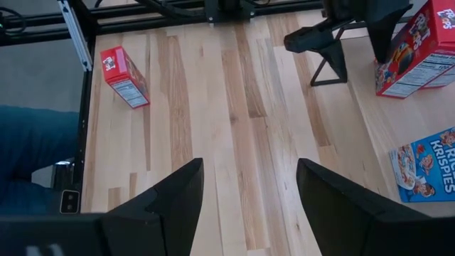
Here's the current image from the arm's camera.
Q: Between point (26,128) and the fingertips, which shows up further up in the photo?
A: point (26,128)
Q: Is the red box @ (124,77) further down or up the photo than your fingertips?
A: up
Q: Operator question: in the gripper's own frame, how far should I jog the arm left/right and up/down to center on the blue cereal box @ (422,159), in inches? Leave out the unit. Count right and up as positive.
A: 8.6, -2.9
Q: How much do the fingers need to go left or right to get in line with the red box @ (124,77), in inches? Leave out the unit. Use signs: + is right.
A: -8.2
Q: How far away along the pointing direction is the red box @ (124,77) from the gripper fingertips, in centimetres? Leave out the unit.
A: 33.5
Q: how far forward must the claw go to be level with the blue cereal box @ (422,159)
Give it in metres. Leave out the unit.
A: 0.146
